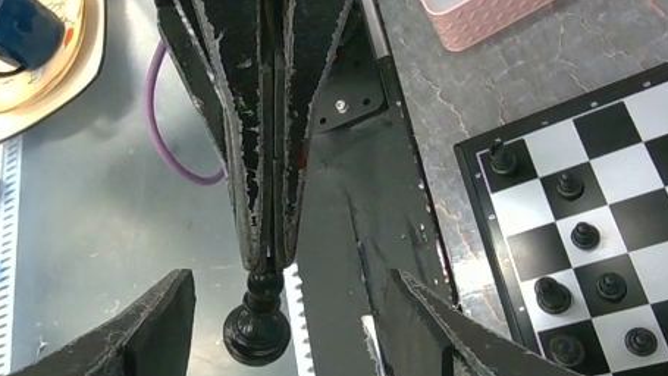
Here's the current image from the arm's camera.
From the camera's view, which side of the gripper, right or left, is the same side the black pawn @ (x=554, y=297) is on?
right
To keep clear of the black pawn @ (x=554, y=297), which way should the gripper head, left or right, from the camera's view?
left
